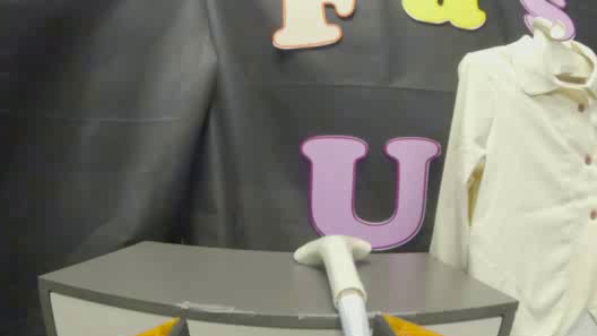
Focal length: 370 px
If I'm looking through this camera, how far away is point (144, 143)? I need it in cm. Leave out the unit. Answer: 66.0
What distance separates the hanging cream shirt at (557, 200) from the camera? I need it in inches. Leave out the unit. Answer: 18.3
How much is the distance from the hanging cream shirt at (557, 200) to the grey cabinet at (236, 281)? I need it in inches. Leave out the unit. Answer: 19.1
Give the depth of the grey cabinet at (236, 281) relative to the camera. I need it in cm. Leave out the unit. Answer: 42.6
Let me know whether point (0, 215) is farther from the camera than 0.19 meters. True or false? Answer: true
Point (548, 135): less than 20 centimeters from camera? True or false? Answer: false
